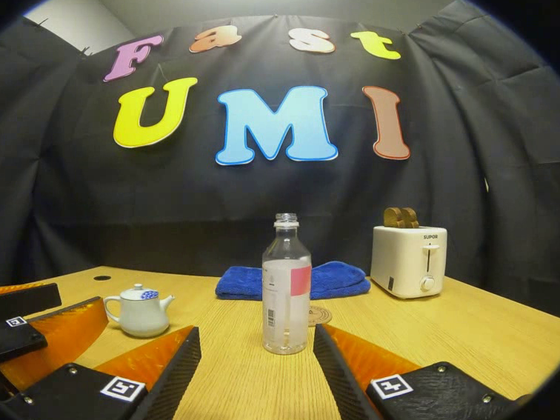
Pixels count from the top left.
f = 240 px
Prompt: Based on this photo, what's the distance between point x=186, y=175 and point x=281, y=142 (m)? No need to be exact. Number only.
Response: 0.31

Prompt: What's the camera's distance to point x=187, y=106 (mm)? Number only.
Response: 685

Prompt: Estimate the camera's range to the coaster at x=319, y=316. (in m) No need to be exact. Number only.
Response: 0.37

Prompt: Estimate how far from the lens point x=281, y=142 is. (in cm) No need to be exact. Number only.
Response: 69

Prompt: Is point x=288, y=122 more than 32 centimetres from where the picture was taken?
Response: yes

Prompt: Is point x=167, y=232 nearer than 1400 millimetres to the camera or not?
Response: yes

